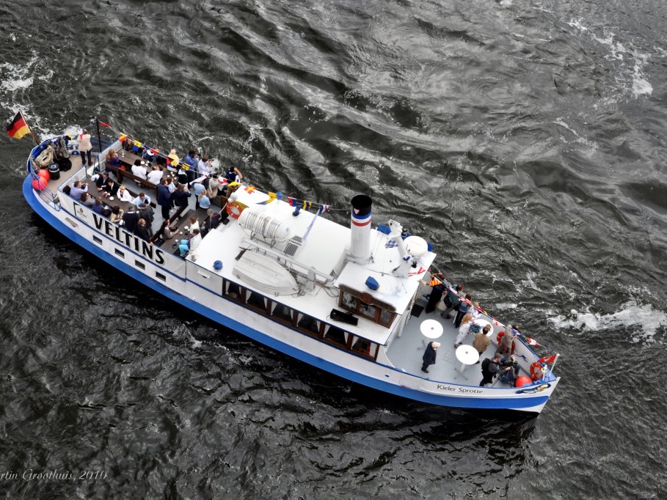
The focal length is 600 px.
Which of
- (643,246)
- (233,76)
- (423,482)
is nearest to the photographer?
(423,482)

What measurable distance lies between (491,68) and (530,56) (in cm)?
336

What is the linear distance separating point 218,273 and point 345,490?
8829mm

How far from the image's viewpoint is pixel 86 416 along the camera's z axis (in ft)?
70.3

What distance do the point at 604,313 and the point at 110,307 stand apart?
70.1 ft

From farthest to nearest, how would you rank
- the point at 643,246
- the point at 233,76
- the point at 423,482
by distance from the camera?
the point at 233,76 > the point at 643,246 > the point at 423,482

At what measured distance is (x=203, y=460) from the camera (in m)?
20.8

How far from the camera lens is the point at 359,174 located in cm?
3201

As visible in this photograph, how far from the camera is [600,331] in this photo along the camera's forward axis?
26.0 metres

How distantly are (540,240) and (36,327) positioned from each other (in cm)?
2306

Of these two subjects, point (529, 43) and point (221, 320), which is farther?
point (529, 43)

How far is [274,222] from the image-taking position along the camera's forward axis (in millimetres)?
21233

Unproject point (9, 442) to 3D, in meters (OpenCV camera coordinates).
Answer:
(-11.09, 6.60, 20.35)

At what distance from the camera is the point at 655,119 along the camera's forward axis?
37021 mm

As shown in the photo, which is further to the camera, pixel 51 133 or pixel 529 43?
pixel 529 43

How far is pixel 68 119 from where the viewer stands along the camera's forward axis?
3276cm

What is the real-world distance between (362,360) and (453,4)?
32.9 meters

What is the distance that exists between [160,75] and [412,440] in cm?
2626

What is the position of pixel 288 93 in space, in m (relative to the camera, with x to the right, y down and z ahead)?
(-2.70, -9.45, 36.09)

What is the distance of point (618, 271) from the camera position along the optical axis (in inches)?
1127

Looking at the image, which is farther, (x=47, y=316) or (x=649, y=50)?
(x=649, y=50)

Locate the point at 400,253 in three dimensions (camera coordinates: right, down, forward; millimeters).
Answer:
(2326, 115, 20932)

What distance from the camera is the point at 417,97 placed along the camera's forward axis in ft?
121
